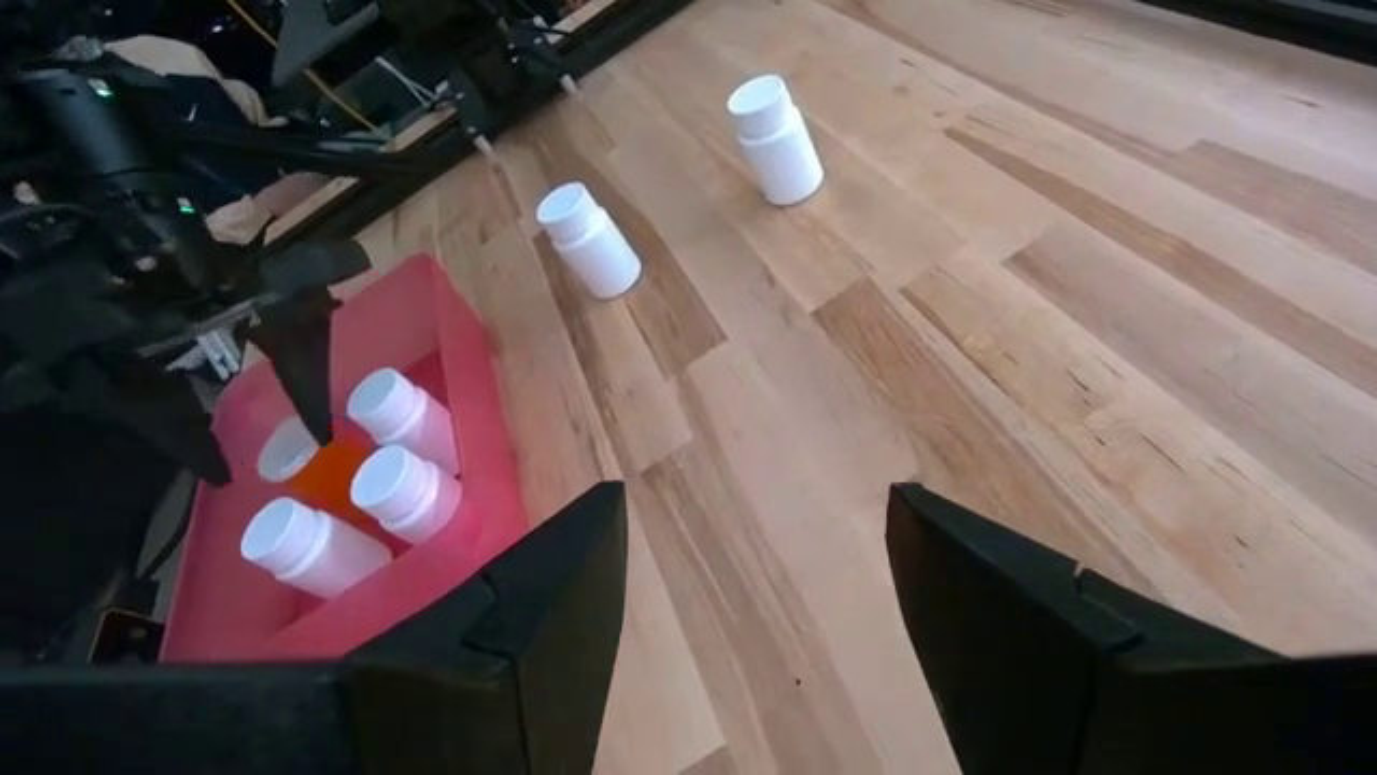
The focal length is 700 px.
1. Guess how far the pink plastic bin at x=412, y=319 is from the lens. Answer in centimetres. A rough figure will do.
51
